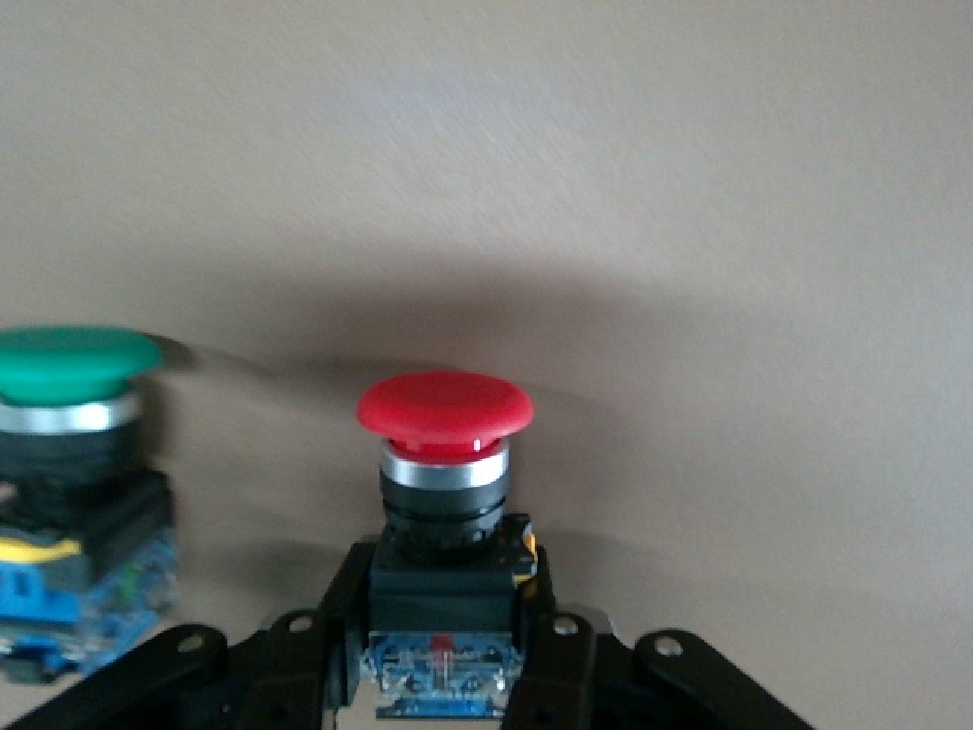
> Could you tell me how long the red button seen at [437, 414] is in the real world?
close to 3.7cm
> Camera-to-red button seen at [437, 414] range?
12.1cm.
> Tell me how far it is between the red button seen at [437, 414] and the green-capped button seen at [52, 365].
My estimate is 7.9cm.
